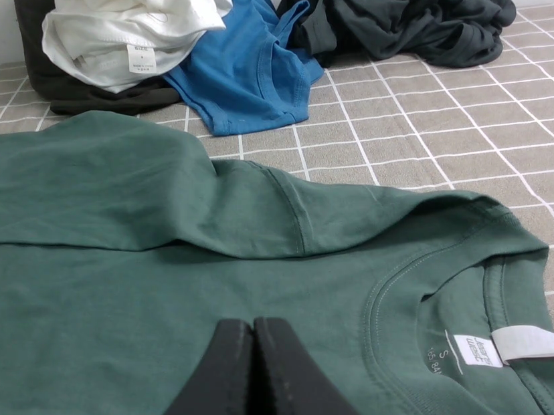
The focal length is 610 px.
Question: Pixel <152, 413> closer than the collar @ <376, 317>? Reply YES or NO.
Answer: YES

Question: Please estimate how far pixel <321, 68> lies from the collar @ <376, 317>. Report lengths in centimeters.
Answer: About 34.3 centimeters.

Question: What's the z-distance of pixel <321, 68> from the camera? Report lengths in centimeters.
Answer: I'd estimate 61.1 centimeters.

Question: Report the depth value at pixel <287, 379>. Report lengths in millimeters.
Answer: 90 millimeters, roughly.

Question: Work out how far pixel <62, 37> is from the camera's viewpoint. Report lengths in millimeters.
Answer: The depth is 570 millimeters.

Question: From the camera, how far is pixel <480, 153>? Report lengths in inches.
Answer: Estimated at 18.4 inches.

